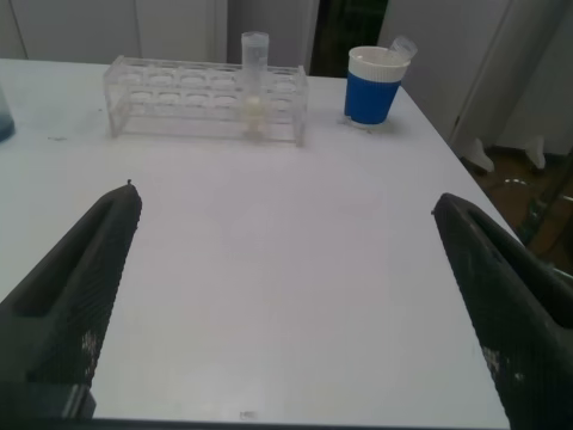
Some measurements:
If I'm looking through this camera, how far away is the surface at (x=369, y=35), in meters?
2.391 meters
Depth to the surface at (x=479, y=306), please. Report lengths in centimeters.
9.9 centimeters
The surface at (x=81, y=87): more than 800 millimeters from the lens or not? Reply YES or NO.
NO
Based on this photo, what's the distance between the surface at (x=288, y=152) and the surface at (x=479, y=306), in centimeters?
39.3 centimeters
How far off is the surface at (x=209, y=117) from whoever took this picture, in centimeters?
48.1 centimeters
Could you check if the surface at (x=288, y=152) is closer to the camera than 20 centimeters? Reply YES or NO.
NO
